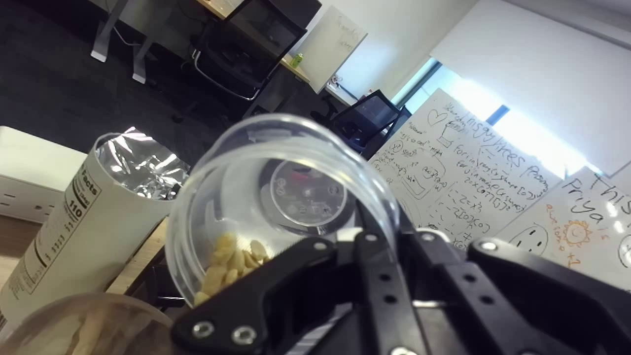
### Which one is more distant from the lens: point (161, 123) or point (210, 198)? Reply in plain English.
Point (161, 123) lies farther out.

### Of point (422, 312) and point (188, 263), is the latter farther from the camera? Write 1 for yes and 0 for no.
1

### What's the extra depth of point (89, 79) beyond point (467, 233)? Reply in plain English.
Looks like 0.86 m.

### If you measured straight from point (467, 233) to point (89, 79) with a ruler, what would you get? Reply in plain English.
approx 2.43 m

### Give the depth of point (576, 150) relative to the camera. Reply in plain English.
Somewhere near 3.23 m.

